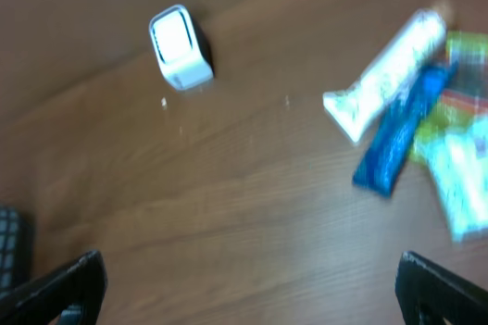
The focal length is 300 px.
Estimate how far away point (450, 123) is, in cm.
37.0
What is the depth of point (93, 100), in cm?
73.6
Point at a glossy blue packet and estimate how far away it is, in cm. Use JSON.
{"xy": [382, 162], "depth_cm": 37.9}
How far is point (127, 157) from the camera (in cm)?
62.8
